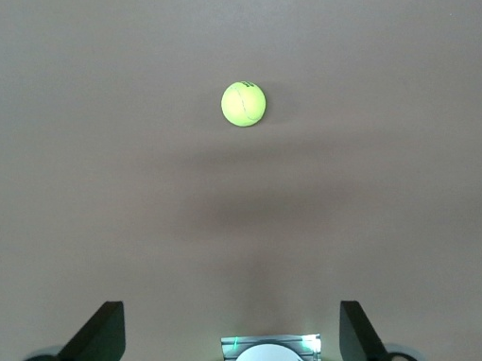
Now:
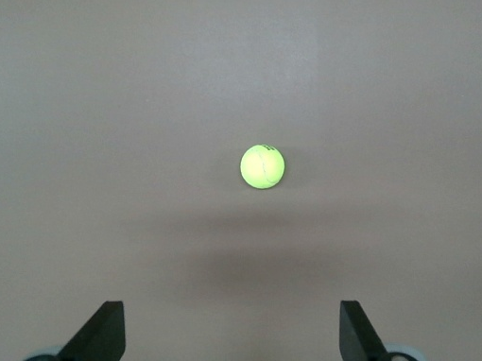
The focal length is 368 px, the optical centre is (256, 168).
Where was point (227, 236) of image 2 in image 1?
[215, 175]
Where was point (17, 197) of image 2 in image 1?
[7, 151]
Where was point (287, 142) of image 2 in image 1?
[267, 76]
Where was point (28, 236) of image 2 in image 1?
[25, 187]
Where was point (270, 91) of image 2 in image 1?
[246, 23]
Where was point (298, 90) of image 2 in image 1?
[275, 20]
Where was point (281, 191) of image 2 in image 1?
[263, 127]
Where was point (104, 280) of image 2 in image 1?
[103, 223]
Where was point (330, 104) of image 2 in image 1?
[309, 33]
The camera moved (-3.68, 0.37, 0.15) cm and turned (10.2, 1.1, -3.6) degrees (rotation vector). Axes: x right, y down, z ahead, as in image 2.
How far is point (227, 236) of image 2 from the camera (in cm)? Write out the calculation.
In image 1: (215, 175)
Lens distortion: small
Corrected for the turn = (215, 175) rotated by (-10.2, -1.1, 3.6) degrees = (205, 239)
Disparity in x = 205 − 227 = -22 px
Pixels from centre = 205 − 256 = -51 px
Depth = (focal length × move right − pixels from centre × move ahead) ÷ disparity = (368 × (-3.68) − (-51) × 0.15) ÷ (-22) = (-1354.24 − (-7.65)) ÷ (-22) = -1346.59 ÷ (-22) = 61.2 cm
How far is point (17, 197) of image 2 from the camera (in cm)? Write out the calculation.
In image 1: (7, 151)
Lens distortion: small
Corrected for the turn = (7, 151) rotated by (-10.2, -1.1, 3.6) degrees = (-5, 201)
Disparity in x = -5 − 17 = -22 px
Pixels from centre = -5 − 256 = -261 px
Depth = (focal length × move right − pixels from centre × move ahead) ÷ disparity = (368 × (-3.68) − (-261) × 0.15) ÷ (-22) = (-1354.24 − (-39.15)) ÷ (-22) = -1315.09 ÷ (-22) = 59.8 cm
